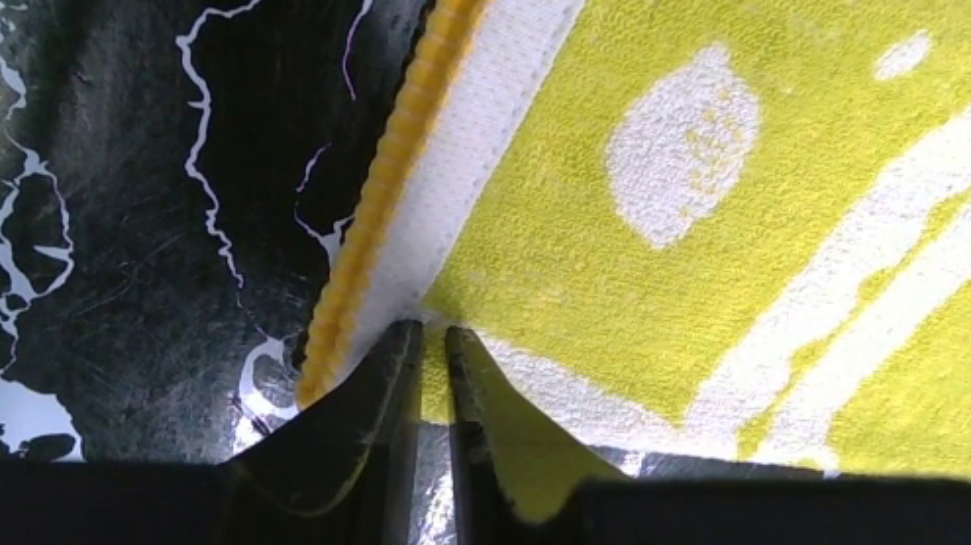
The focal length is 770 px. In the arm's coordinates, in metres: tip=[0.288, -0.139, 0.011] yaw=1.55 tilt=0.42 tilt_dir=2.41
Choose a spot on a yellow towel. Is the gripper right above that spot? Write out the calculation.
Yellow towel: at (748, 163)
Where the gripper would land: (426, 346)
Error right in the image ≈ 0.063 m
Error up in the image ≈ 0.033 m
Image right, in the arm's axes = (cos(yaw), sin(yaw)) = (cos(1.55), sin(1.55)) = (0.021, 1.000)
Image up, in the arm's axes = (-sin(yaw), cos(yaw)) = (-1.000, 0.021)
Move = error right × image right + error up × image up = 0.063 × (0.021, 1.000) + 0.033 × (-1.000, 0.021) = (-0.032, 0.064) m
Goal = tip + move = (0.288, -0.139) + (-0.032, 0.064) = (0.256, -0.075) m
Length of the move = √((-0.032)² + 0.064²) = 0.072 m
Lined up (within 0.02 m)? 0.072 ≥ 0.02, so no
